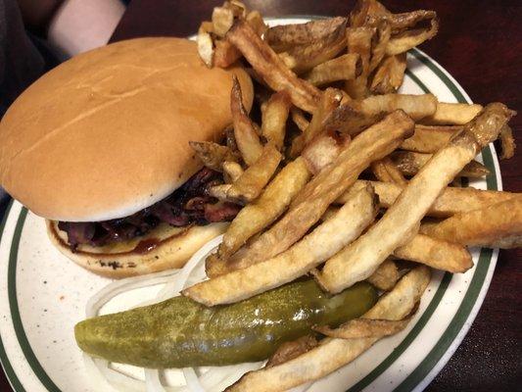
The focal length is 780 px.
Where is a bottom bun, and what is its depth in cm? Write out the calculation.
Pixel: (139, 250)
Edges: (61, 252), (223, 232)
Size in pixels = sqrt((223 - 61)^2 + (252 - 232)^2) = 163 px
Actual size ≈ 7.0 cm
Depth = focal length * actual size / size in pixels = 780 * 7.0 / 163 = 33.5 cm
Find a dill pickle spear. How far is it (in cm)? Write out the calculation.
Pixel: (218, 326)
Edges: (80, 347), (374, 300)
Size in pixels = sqrt((374 - 80)^2 + (347 - 300)^2) = 298 px
Actual size ≈ 10.8 cm
Depth = focal length * actual size / size in pixels = 780 * 10.8 / 298 = 28.3 cm
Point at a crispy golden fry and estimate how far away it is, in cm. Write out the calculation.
Pixel: (412, 203)
Edges: (328, 289), (504, 107)
Size in pixels = sqrt((504 - 328)^2 + (289 - 107)^2) = 253 px
Actual size ≈ 8.6 cm
Depth = focal length * actual size / size in pixels = 780 * 8.6 / 253 = 26.5 cm
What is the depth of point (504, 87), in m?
0.364
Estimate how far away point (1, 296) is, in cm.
34.9
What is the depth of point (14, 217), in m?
0.379
